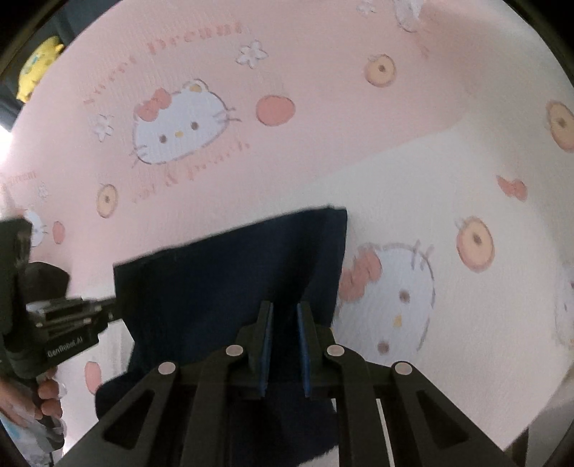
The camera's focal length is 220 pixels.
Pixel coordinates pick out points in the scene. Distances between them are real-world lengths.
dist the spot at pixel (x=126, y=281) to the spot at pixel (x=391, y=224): 27.3 centimeters
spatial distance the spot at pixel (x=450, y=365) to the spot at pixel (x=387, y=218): 18.4 centimeters
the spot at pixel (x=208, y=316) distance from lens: 15.3 centimeters
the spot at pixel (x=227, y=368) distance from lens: 7.0 centimeters
